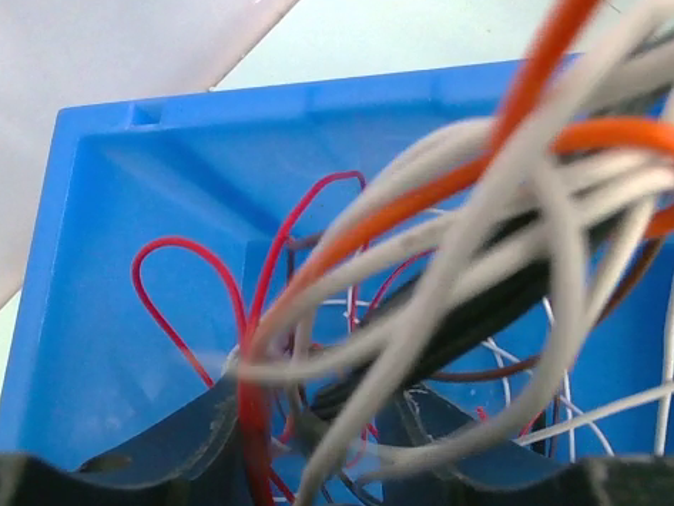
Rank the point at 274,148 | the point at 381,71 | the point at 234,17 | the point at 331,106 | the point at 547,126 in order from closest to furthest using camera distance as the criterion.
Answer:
the point at 547,126 → the point at 331,106 → the point at 274,148 → the point at 381,71 → the point at 234,17

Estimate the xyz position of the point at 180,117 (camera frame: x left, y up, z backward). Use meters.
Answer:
(0.046, 0.040, -0.164)

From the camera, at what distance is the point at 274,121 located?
15.5 centimetres

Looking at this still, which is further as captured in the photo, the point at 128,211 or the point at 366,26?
the point at 366,26

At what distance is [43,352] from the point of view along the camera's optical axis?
0.512 ft

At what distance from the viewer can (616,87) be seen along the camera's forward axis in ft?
0.247

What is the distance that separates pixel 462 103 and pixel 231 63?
0.213 metres

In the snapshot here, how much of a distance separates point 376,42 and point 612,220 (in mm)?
224

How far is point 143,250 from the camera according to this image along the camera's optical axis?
0.194 metres

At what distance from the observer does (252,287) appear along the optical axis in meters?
0.254

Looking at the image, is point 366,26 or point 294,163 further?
point 366,26

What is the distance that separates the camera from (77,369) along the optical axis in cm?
16.8

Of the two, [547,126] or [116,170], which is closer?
[547,126]

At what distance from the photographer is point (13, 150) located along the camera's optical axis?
0.893 ft

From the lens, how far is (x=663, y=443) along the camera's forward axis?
0.188m

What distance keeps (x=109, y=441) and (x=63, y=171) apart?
0.294ft

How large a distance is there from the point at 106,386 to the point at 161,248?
0.177ft

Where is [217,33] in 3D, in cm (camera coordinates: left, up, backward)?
(6.5, 11.9, -30.4)

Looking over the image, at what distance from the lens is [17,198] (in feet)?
0.959

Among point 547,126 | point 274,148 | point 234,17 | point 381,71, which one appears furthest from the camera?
point 234,17

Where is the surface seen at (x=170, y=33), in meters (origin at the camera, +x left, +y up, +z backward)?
(0.085, 0.112, -0.286)

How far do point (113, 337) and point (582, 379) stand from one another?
0.170 m

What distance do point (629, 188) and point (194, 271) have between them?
178 mm
